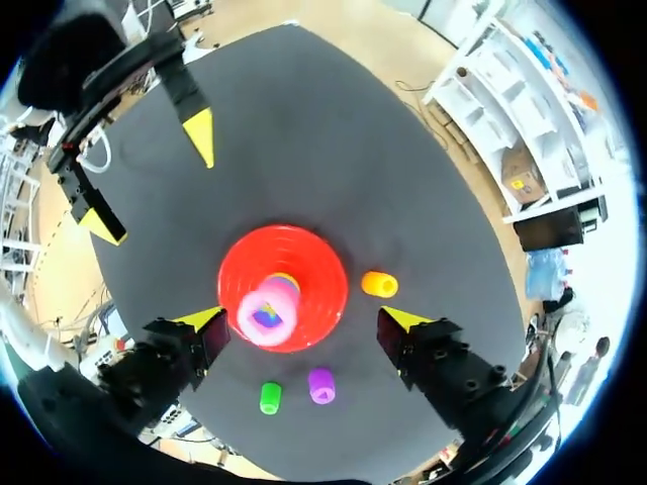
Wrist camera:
Judging by eye, pixel (146, 300) is 26 cm from the camera.
Pixel (144, 129) lies at roughly 29 cm from the camera.
Measured in 3D, the distance from pixel (188, 324) to pixel (181, 202) is 27 cm.
The picture puts pixel (181, 202) at a depth of 28 cm.
Measured point to point, pixel (418, 186) and pixel (144, 129) are 53 cm apart.
